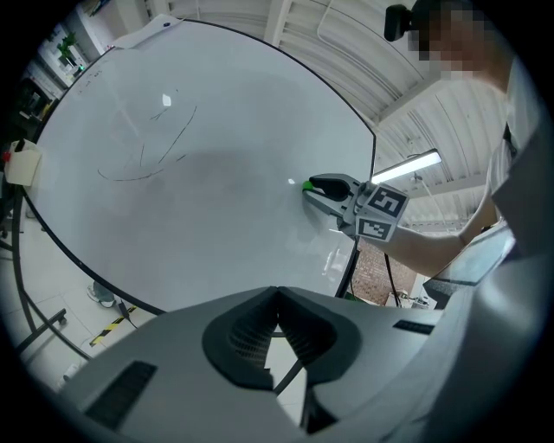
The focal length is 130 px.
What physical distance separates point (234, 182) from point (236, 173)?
0.89 inches

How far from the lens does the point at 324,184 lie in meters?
0.286

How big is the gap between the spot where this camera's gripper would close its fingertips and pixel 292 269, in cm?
24.2

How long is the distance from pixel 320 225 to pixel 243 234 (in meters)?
0.221

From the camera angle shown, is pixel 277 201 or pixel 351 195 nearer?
pixel 351 195

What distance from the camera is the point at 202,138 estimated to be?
23.8cm

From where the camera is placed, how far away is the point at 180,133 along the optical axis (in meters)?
0.216

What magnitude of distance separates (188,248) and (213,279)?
3.43 inches

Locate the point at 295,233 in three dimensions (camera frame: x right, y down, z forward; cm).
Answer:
(4.8, 3.6, 33.6)

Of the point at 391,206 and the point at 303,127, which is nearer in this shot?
the point at 391,206

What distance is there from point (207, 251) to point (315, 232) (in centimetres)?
28.1

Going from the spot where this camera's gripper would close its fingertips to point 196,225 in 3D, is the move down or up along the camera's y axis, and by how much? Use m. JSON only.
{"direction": "up", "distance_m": 0.042}

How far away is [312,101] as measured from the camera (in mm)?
357

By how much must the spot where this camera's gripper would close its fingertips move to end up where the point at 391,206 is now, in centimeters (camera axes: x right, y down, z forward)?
(17.3, -7.4, 5.7)

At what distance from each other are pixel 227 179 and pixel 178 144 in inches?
5.38

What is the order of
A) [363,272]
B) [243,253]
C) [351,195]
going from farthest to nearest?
[363,272] > [243,253] > [351,195]

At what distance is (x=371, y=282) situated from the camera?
2806mm

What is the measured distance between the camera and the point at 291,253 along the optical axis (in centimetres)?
33.3

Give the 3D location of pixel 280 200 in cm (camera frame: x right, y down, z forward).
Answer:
(0.9, -4.8, 31.7)

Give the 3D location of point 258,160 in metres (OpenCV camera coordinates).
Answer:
(-0.045, -0.140, 0.291)

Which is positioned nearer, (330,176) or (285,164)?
(330,176)

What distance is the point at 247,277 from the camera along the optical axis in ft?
0.942

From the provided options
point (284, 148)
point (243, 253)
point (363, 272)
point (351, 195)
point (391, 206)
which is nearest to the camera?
point (391, 206)

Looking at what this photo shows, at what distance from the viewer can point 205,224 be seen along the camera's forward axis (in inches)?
9.81

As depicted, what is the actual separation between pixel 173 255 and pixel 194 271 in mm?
54

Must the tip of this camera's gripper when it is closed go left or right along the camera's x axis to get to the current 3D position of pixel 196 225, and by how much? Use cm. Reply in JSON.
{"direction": "left", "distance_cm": 17.4}

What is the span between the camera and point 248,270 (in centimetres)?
28.8
